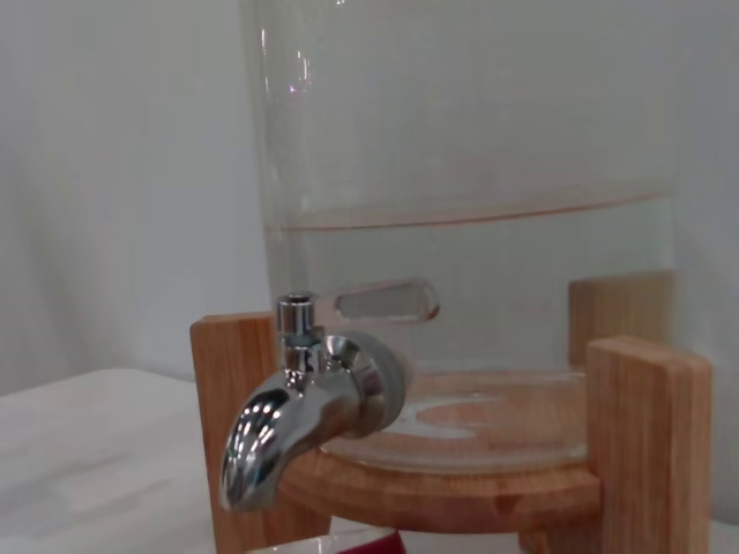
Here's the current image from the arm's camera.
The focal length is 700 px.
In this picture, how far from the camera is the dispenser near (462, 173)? 0.214 metres
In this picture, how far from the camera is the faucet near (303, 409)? 0.193 metres
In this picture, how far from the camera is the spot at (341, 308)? 0.184 metres
